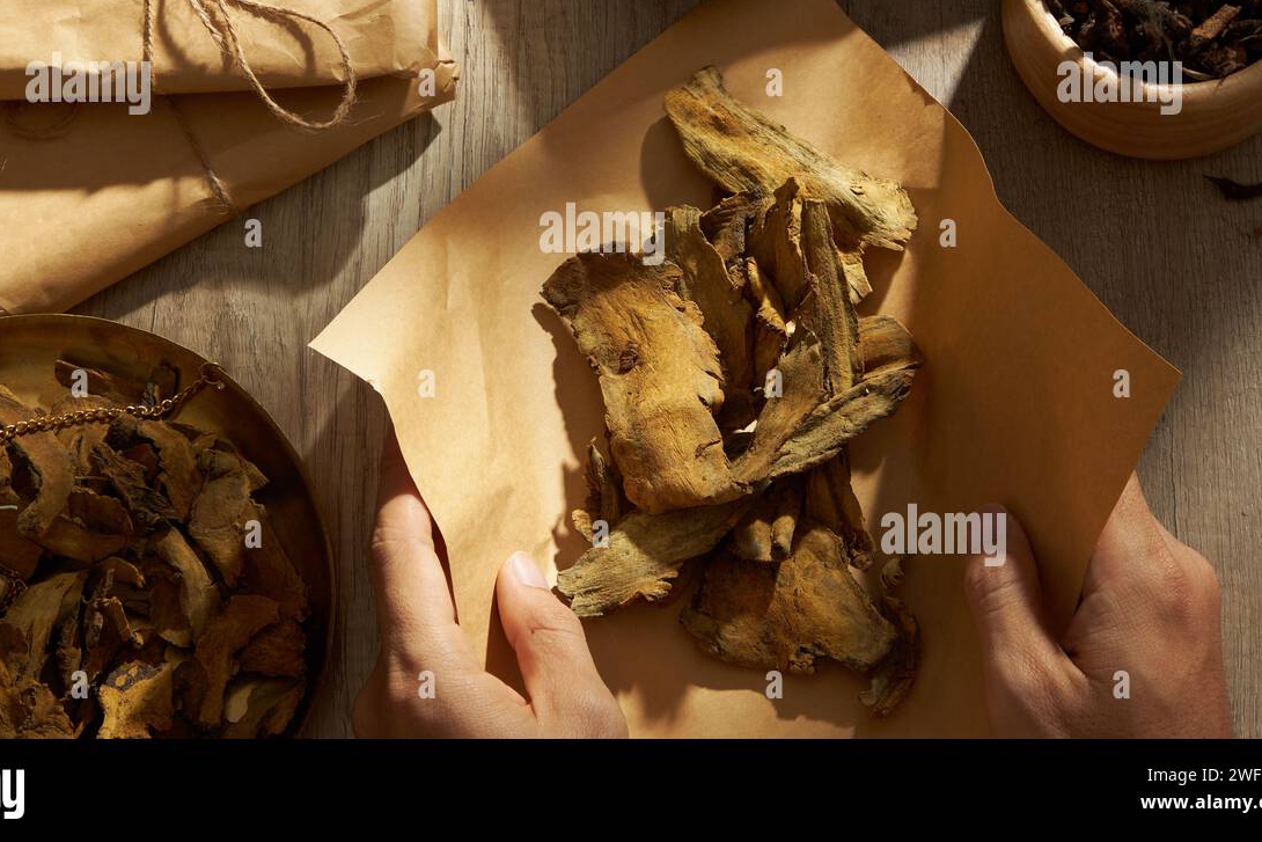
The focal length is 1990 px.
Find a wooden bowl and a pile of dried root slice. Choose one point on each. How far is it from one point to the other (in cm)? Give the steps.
Wooden bowl: pixel (1200, 100), depth ≈ 59.6 cm
Pile of dried root slice: pixel (747, 402), depth ≈ 60.9 cm
Offset across the image ≈ 16.3 cm
Depth offset = 60.9 − 59.6 = 1.3 cm
Straight-line distance = √(offset across the image² + depth offset²) = √(16.3² + 1.3²) = 16.4 cm
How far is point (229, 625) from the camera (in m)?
0.594
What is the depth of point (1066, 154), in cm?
65.0
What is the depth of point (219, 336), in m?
0.652
